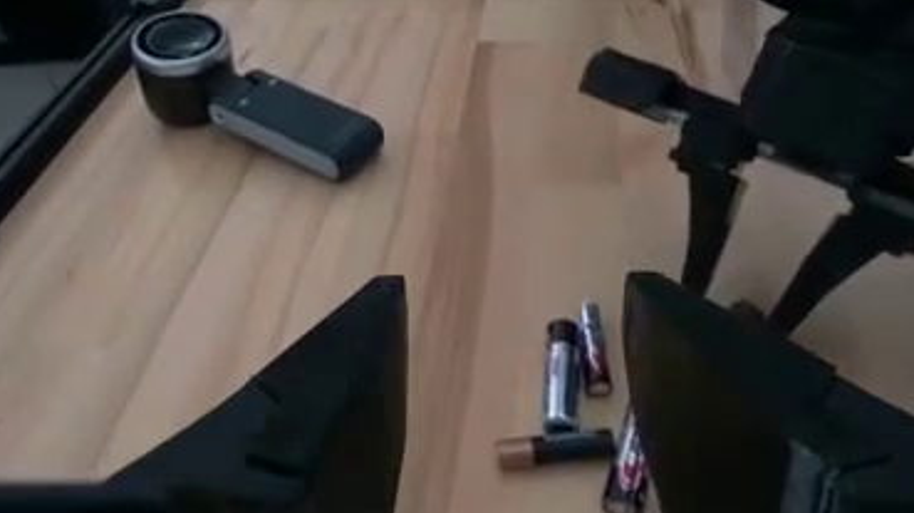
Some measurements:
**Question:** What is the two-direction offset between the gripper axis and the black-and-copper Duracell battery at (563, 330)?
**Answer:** Right: 4.5 cm / down: 12.0 cm.

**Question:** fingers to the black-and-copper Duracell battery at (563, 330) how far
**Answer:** Roughly 23.3 cm.

